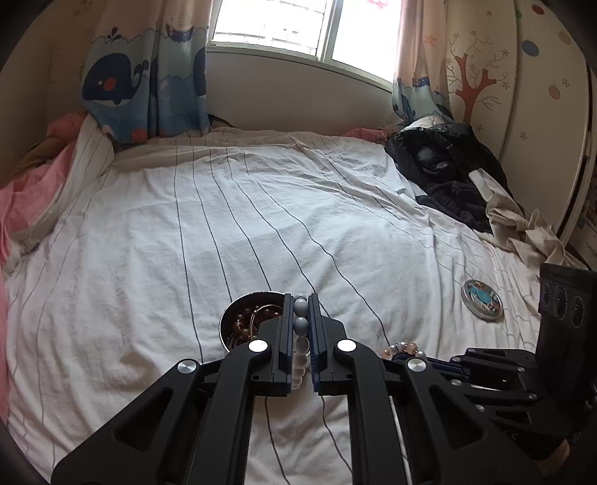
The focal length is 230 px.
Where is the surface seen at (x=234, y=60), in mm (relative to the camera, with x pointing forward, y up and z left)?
(732, 789, 267)

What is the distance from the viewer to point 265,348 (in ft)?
0.268

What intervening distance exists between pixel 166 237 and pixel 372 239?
368mm

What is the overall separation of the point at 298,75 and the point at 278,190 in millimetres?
741

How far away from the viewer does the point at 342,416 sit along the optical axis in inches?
6.90

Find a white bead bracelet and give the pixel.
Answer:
(300, 328)

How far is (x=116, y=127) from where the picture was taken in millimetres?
534

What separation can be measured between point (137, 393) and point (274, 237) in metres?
0.313

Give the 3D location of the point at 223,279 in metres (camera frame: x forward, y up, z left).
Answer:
(0.303, -0.050, 0.101)

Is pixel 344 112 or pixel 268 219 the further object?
pixel 344 112

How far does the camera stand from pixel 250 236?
1.262 ft

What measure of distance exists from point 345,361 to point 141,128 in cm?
89.5

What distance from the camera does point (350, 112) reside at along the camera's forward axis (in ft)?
3.576

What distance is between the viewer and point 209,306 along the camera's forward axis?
263 millimetres

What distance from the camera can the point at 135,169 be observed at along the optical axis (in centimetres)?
54.7

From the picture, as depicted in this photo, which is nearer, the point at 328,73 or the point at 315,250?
the point at 315,250

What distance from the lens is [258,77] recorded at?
820mm

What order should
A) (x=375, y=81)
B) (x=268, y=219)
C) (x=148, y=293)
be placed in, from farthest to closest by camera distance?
(x=375, y=81) > (x=268, y=219) > (x=148, y=293)
